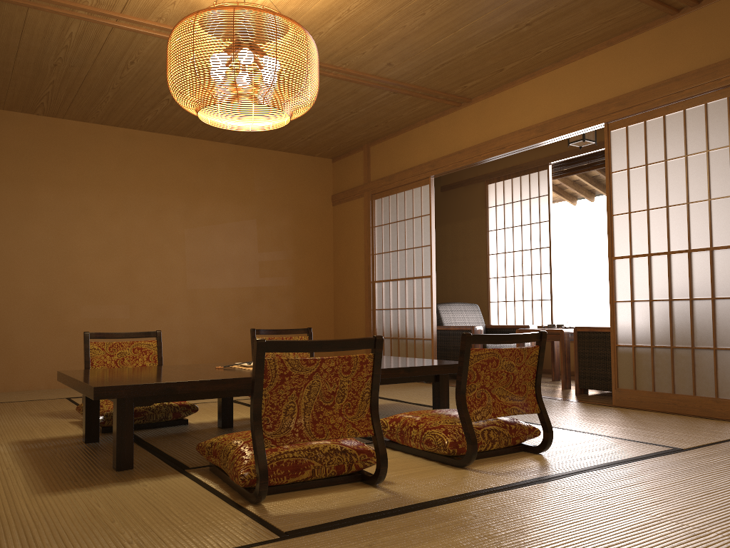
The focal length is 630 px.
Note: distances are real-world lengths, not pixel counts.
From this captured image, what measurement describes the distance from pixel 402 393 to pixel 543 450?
2403 millimetres

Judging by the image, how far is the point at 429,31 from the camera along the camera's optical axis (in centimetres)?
418

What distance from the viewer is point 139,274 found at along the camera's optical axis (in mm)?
6213

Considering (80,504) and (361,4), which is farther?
(361,4)

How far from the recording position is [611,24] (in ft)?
13.5

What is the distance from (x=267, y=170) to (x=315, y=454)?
520 centimetres

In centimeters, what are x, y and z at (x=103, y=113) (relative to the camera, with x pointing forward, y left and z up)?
(575, 238, 158)

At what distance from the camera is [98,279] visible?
6005mm

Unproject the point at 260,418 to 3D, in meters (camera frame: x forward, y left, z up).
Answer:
(2.10, 0.35, -0.44)

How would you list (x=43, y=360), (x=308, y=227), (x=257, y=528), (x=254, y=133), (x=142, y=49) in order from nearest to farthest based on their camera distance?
(x=257, y=528), (x=142, y=49), (x=43, y=360), (x=254, y=133), (x=308, y=227)

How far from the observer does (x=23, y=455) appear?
2890 mm

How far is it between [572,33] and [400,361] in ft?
8.21

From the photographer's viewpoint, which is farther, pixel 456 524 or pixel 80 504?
pixel 80 504

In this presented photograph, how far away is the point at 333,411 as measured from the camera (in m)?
2.21

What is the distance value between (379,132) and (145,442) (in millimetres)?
4219

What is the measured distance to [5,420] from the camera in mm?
3936

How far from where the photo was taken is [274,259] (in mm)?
7020

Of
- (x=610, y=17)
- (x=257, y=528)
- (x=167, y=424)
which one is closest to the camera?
(x=257, y=528)

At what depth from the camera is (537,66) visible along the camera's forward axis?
4.78m

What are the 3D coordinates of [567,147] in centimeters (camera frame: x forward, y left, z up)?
(669, -214, 147)

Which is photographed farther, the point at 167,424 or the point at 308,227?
the point at 308,227

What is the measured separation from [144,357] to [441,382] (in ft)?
6.44

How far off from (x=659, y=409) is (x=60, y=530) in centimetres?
350
